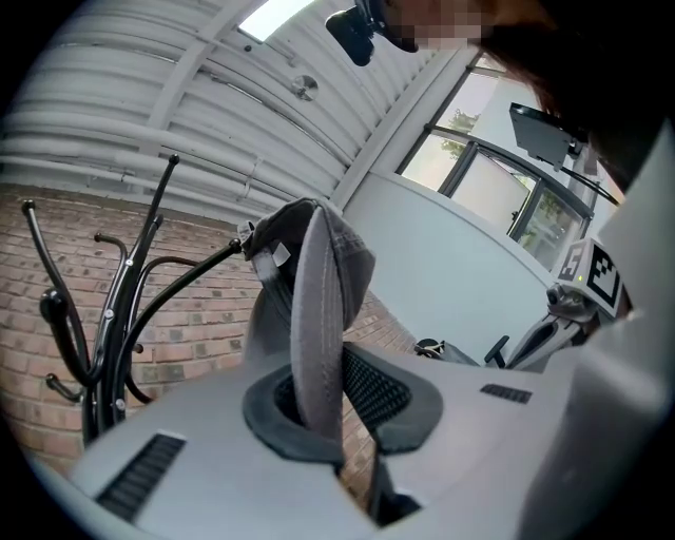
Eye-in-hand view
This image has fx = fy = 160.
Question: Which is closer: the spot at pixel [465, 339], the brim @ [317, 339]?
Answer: the brim @ [317, 339]

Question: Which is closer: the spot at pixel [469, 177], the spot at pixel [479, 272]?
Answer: the spot at pixel [479, 272]

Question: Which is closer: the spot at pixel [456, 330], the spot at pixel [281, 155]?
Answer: the spot at pixel [456, 330]

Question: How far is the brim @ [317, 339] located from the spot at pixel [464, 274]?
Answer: approx. 142 centimeters

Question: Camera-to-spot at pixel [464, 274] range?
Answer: approx. 107 centimeters

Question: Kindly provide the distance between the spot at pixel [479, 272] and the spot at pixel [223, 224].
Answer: approx. 198 centimeters

